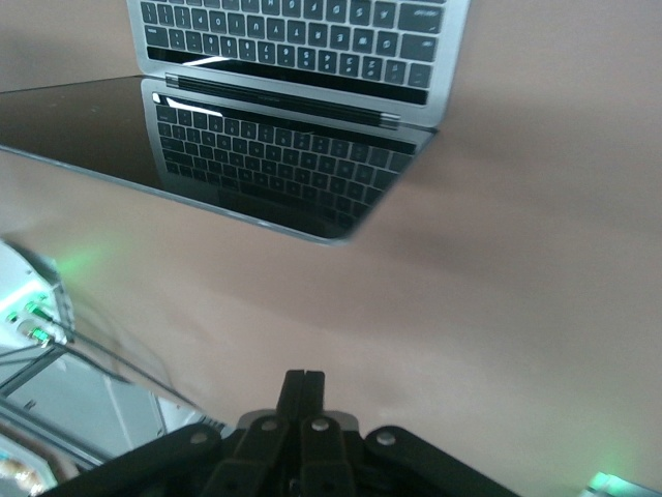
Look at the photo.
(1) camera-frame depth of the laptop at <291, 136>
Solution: 0.292 metres
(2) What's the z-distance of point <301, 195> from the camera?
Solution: 0.224 metres
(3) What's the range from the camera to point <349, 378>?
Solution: 0.510 metres
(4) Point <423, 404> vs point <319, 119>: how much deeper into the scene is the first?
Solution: 0.155 metres
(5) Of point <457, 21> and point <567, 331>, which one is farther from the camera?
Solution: point <567, 331>
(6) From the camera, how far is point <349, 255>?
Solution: 0.412 metres
